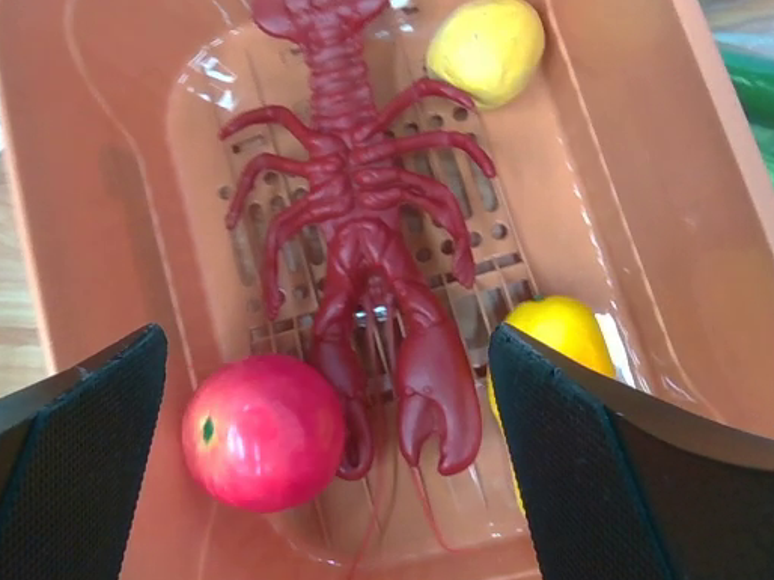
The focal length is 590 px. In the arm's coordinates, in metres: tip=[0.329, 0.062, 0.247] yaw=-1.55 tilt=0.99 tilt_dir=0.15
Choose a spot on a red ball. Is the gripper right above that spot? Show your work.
Red ball: at (264, 425)
Spot straight below the gripper: (396, 330)
Error right in the image ≈ -0.056 m
Error up in the image ≈ -0.044 m
Image right, in the arm's axes = (cos(yaw), sin(yaw)) = (cos(-1.55), sin(-1.55)) = (0.021, -1.000)
Image up, in the arm's axes = (-sin(yaw), cos(yaw)) = (1.000, 0.021)
Move = error right × image right + error up × image up = -0.056 × (0.021, -1.000) + (-0.044) × (1.000, 0.021) = (-0.045, 0.055) m
New position = tip + move = (0.329, 0.062) + (-0.045, 0.055) = (0.284, 0.117) m
Distance to move = √((-0.045)² + 0.055²) = 0.071 m
Lined up (within 0.02 m)? 0.071 ≥ 0.02, so no
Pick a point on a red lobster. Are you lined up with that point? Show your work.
Red lobster: at (319, 11)
Spot straight below the gripper: (396, 330)
Error right in the image ≈ -0.035 m
Error up in the image ≈ 0.176 m
Image right, in the arm's axes = (cos(yaw), sin(yaw)) = (cos(-1.55), sin(-1.55)) = (0.021, -1.000)
Image up, in the arm's axes = (-sin(yaw), cos(yaw)) = (1.000, 0.021)
Move = error right × image right + error up × image up = -0.035 × (0.021, -1.000) + 0.176 × (1.000, 0.021) = (0.175, 0.039) m
New position = tip + move = (0.329, 0.062) + (0.175, 0.039) = (0.504, 0.101) m
Distance to move = √(0.175² + 0.039²) = 0.179 m
Lined up (within 0.02 m)? 0.179 ≥ 0.02, so no
